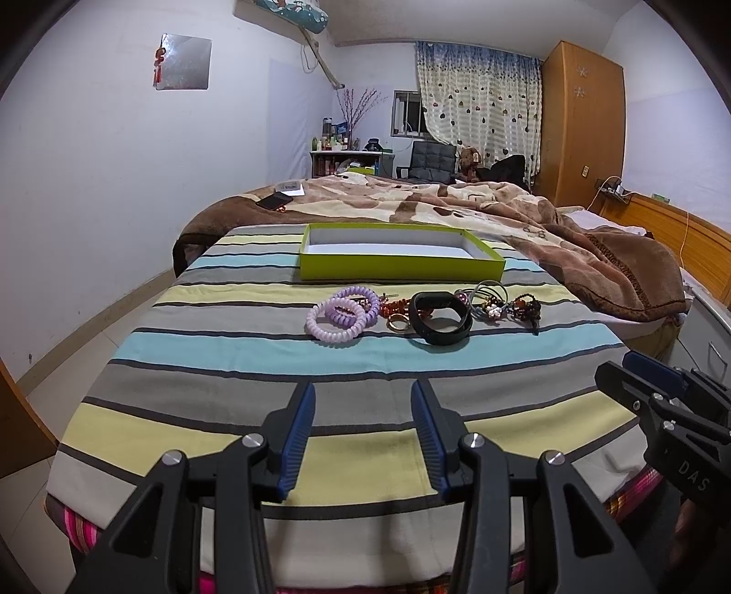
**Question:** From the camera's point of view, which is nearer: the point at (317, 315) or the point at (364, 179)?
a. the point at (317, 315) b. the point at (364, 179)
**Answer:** a. the point at (317, 315)

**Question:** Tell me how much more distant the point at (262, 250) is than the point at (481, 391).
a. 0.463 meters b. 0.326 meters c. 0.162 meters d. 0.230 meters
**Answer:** d. 0.230 meters

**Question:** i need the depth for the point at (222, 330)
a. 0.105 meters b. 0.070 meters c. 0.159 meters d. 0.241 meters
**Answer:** d. 0.241 meters

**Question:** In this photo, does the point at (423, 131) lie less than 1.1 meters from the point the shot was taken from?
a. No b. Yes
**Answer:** a. No

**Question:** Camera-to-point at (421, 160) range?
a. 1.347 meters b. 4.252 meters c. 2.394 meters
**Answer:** c. 2.394 meters

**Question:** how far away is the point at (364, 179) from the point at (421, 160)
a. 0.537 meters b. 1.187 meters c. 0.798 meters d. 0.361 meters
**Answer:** b. 1.187 meters

